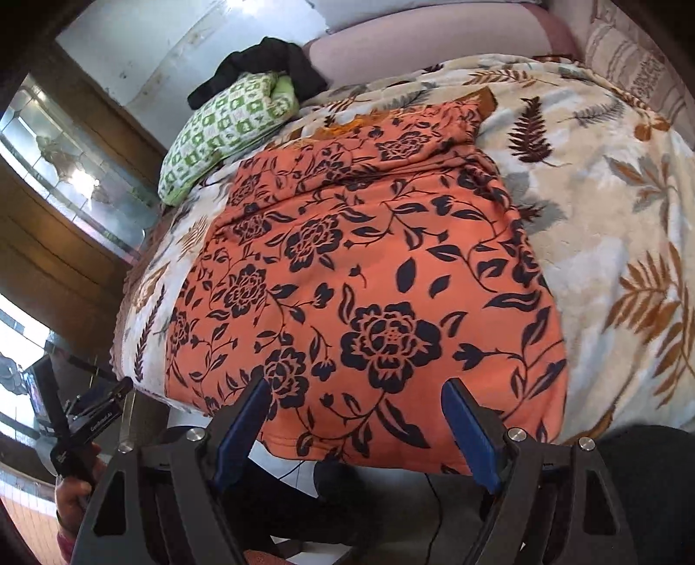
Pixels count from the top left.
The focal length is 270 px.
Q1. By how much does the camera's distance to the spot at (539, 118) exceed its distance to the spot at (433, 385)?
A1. 0.071 meters

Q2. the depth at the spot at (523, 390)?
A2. 0.143 meters

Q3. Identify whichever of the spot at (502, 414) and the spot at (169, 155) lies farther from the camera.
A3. the spot at (169, 155)

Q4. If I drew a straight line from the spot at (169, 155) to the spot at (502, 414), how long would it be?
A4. 0.953 meters

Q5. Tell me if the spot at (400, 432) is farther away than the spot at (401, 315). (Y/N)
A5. N

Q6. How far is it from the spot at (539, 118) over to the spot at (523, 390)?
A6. 0.386 meters

